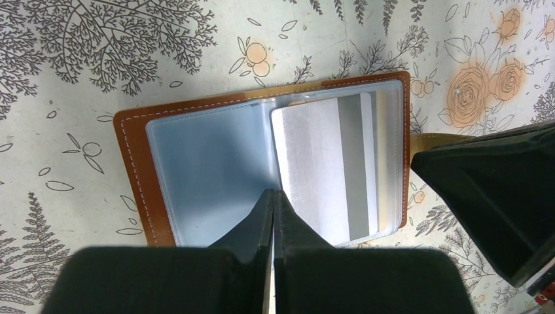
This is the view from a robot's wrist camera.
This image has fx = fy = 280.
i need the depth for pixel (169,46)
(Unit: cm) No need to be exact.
Approx. 12 cm
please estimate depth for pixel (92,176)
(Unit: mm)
Approx. 124 mm
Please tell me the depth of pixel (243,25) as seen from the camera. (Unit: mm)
Approx. 131 mm
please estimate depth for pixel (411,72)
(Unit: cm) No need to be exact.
Approx. 17 cm
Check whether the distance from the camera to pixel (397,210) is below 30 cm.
Yes
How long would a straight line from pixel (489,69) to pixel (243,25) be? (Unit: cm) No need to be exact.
Approx. 18 cm
